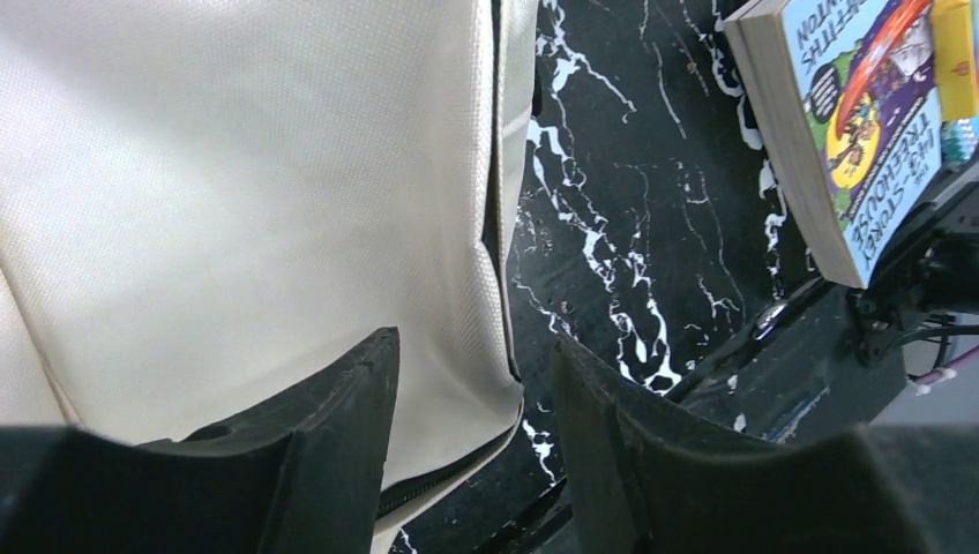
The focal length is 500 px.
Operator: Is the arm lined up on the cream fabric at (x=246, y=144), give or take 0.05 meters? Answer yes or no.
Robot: no
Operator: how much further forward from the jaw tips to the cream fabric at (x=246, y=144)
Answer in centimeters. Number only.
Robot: 5.8
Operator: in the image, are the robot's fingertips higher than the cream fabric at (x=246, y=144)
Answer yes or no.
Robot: no
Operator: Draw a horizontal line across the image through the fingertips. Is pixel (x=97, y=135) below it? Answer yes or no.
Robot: no
